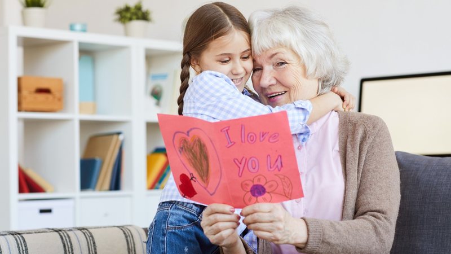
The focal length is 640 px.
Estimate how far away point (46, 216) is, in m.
3.486
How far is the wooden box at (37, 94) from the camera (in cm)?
354.7
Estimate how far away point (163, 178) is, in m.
3.992
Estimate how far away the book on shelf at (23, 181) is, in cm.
348.6
